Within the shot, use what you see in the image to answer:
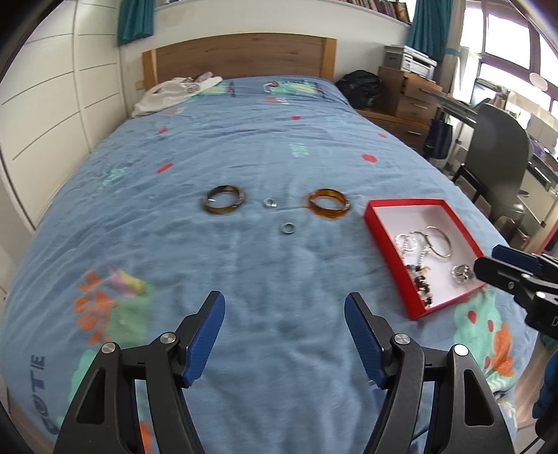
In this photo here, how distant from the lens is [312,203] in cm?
37.7

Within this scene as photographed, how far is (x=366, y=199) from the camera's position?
0.404 meters

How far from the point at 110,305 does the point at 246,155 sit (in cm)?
44.0

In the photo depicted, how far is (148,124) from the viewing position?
2.705 ft

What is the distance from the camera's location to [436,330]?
0.212 metres

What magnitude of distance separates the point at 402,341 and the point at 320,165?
0.478 meters

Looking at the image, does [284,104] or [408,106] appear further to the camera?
[408,106]

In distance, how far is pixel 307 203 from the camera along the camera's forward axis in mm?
385

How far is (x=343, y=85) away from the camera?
1.439 m

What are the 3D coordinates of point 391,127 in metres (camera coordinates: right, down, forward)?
(0.924, -0.836, 1.497)

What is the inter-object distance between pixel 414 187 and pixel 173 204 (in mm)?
543

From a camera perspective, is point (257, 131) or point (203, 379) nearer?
point (203, 379)

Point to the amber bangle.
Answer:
[329,204]

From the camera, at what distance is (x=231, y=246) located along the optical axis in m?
0.314

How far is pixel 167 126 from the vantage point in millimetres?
757

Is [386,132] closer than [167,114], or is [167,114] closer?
[386,132]

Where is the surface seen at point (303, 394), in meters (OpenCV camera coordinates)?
(0.024, 0.173, 0.176)

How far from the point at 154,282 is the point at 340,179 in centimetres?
40.7
